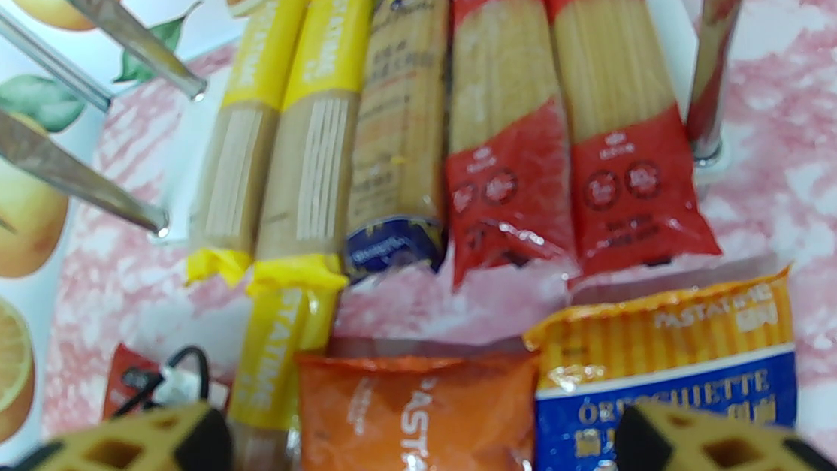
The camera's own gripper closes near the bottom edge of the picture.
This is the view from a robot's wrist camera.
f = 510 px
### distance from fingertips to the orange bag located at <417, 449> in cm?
21.3cm

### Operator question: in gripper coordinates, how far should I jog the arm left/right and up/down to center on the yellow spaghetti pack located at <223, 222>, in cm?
left by 14.5cm / down by 8.8cm

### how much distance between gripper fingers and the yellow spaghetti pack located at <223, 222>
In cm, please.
29.4cm

